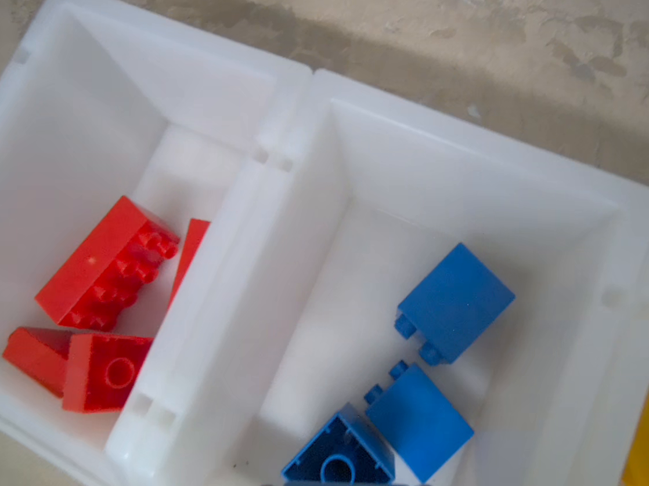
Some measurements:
**To move the blue lego seen at (x=462, y=298) away from the middle of the image, do I slide it left or right?**
right

**Scanning the photo bottom row first and moving up, which gets encountered later, the blue lego seen at (x=462, y=298) or the blue brick seen at (x=415, y=419)?**
the blue lego

**Viewing this photo on a small screen that starts at the top and scrolls down, which of the blue brick seen at (x=415, y=419) or the blue lego seen at (x=462, y=298) comes into view last?**
the blue brick

